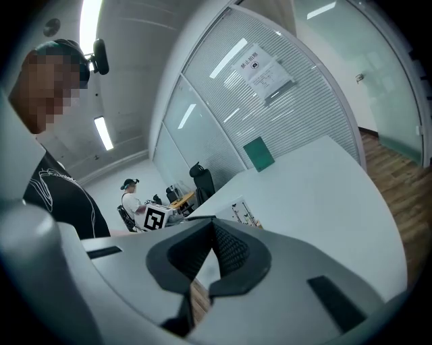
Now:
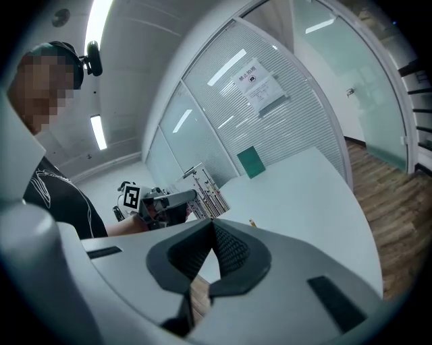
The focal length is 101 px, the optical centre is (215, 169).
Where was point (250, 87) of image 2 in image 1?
[254, 73]
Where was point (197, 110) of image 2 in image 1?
[201, 104]
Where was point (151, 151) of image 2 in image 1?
[157, 148]
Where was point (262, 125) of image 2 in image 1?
[270, 116]
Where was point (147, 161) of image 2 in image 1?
[154, 158]
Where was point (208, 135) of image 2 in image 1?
[213, 129]
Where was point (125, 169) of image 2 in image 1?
[133, 167]
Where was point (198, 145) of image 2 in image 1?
[203, 139]
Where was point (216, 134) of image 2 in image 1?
[221, 128]
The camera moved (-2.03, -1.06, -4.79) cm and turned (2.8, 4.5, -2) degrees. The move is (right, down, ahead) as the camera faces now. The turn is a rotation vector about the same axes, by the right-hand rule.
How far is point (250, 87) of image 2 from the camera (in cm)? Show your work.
Match in image 1: (254, 73)
Lens distortion: too large to triangulate
Estimated depth ≈ 79.8 cm
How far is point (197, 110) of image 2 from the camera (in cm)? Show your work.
Match in image 1: (201, 104)
Lens distortion: too large to triangulate
Estimated depth ≈ 131.7 cm
